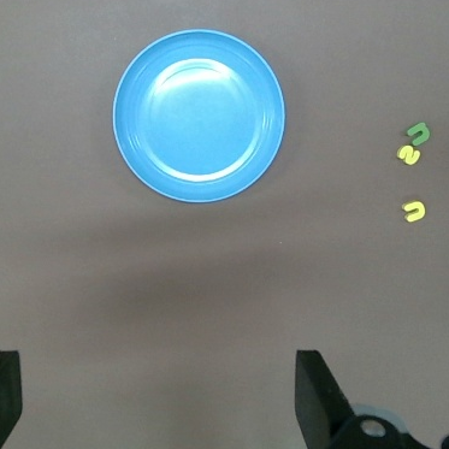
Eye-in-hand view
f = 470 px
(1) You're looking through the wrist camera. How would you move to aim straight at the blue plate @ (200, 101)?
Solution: Right by 23 millimeters, up by 126 millimeters.
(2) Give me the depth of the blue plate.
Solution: Roughly 552 millimeters.
